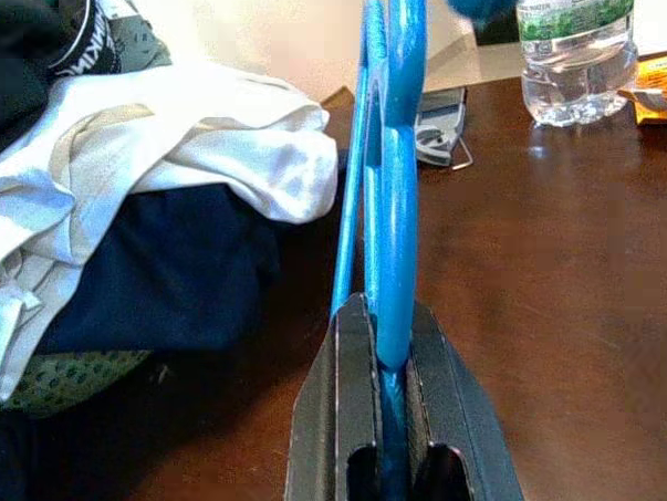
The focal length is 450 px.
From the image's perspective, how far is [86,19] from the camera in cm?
23.3

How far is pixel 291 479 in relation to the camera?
0.06 meters

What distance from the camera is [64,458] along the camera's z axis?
0.27 meters

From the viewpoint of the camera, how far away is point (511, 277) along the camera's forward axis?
0.27 m

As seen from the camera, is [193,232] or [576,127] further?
[576,127]

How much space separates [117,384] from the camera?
1.024ft

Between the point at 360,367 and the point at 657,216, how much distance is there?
27.6 centimetres

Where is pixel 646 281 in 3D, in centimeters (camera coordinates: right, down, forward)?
(16.7, 1.7, 23.4)

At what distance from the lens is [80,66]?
0.24 m

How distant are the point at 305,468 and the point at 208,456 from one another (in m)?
0.21

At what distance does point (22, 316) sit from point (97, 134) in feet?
0.30

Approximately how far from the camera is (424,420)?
2.66 inches

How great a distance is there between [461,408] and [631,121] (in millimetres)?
389

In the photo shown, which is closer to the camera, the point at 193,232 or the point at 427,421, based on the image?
the point at 427,421

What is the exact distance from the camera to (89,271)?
0.22 metres

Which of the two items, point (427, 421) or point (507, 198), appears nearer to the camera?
point (427, 421)

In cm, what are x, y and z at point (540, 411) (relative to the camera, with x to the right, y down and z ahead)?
(9.4, 7.3, 19.9)

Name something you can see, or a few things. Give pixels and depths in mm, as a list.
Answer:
- blue bar (388, 208): 72 mm
